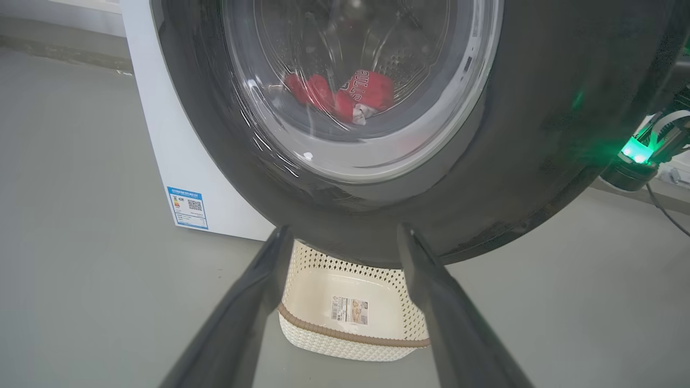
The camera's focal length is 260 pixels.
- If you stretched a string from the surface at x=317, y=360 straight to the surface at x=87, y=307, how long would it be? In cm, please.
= 42.9
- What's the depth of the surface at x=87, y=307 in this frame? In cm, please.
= 45.3
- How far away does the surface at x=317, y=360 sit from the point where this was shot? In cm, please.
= 48.3
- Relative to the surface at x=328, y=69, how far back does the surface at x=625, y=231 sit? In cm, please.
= 66.0
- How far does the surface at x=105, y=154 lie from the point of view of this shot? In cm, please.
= 73.7
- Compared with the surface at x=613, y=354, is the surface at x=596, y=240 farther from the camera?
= Yes
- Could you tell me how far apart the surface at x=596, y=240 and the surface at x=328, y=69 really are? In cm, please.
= 122.6
